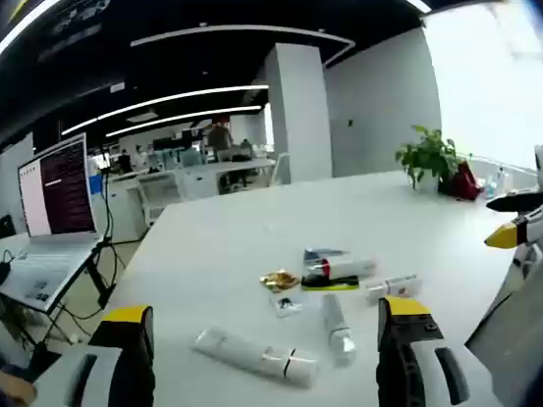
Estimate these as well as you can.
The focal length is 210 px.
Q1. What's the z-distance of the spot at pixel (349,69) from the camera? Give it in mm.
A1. 2921mm

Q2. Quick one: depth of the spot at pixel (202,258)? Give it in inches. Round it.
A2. 21in

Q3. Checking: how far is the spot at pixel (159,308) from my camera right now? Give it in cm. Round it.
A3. 34cm

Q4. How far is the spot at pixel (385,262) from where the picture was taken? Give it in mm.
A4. 425mm

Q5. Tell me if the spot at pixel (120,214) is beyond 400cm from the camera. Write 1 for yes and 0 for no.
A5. 0

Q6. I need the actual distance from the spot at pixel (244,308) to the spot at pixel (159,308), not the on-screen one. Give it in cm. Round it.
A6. 18cm

